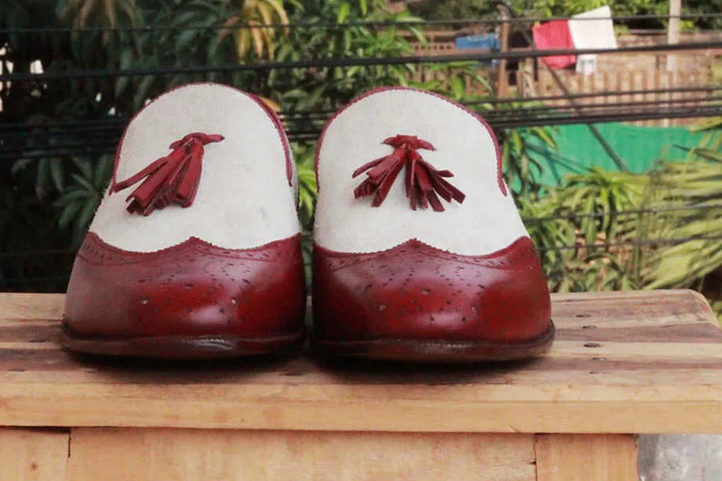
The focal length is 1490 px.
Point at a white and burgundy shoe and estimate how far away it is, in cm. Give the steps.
Location: (421, 239)
Edge pixels: (365, 96), (470, 360)
Size in the image = sqrt((470 - 365)**2 + (360 - 96)**2) = 284 px
Real size ~ 12.6 cm
Depth = focal length * real size / size in the image = 1490 * 12.6 / 284 = 66.1 cm
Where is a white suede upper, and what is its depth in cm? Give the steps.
Location: (395, 213)
Edge pixels: (319, 158), (514, 203)
Size in the image = sqrt((514 - 319)**2 + (203 - 158)**2) = 200 px
Real size ~ 9.5 cm
Depth = focal length * real size / size in the image = 1490 * 9.5 / 200 = 70.8 cm
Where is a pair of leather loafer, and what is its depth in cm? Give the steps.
Location: (368, 237)
Edge pixels: (86, 237), (530, 241)
Size in the image = sqrt((530 - 86)**2 + (241 - 237)**2) = 444 px
Real size ~ 19.8 cm
Depth = focal length * real size / size in the image = 1490 * 19.8 / 444 = 66.4 cm
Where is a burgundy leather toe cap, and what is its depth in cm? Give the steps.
Location: (187, 291)
Edge pixels: (67, 293), (304, 288)
Size in the image = sqrt((304 - 67)**2 + (293 - 288)**2) = 237 px
Real size ~ 10.2 cm
Depth = focal length * real size / size in the image = 1490 * 10.2 / 237 = 64.1 cm
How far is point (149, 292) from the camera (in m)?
0.627
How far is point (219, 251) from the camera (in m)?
0.650
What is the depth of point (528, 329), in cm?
64.6
